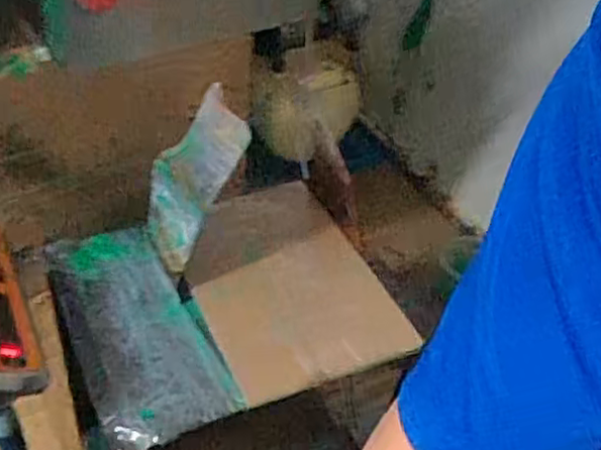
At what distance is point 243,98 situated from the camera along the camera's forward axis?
4.279ft

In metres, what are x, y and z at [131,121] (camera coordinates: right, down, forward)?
(-0.261, -0.160, 1.044)

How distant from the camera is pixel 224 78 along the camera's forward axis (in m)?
1.16

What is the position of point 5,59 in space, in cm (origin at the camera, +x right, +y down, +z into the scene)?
(-33.8, -19.1, 76.2)

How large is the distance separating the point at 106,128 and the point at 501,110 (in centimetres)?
81.1

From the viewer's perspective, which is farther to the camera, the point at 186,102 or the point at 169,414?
the point at 186,102

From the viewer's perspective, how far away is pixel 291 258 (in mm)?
897

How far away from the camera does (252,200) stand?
0.94 meters

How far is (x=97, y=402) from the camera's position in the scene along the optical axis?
71.3 cm

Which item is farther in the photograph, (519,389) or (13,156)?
(13,156)

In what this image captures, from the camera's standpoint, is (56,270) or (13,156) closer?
(56,270)

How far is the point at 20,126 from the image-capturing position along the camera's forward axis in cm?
93.9

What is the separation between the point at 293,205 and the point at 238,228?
0.272ft

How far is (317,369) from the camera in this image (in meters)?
0.79

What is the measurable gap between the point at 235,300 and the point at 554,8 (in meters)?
0.84

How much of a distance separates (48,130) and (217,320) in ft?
1.31

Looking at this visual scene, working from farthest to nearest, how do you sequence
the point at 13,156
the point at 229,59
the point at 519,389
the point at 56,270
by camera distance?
the point at 229,59 > the point at 13,156 > the point at 56,270 > the point at 519,389

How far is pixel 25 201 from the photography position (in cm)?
109.0

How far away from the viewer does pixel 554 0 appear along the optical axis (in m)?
1.25

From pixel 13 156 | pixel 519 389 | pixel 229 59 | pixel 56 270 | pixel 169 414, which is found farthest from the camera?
pixel 229 59

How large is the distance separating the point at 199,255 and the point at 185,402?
250 millimetres

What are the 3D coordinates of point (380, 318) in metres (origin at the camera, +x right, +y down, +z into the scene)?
(0.096, 0.114, 0.859)

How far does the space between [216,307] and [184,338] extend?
52 millimetres
